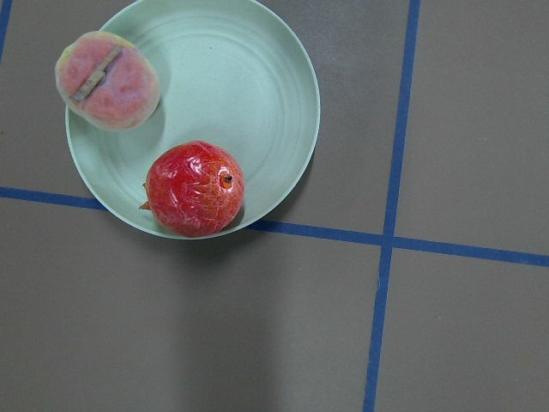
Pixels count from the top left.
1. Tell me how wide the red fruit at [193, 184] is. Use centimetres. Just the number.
7.8
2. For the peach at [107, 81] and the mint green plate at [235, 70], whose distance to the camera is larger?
mint green plate
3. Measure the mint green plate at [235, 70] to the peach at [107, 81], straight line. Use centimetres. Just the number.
12.0
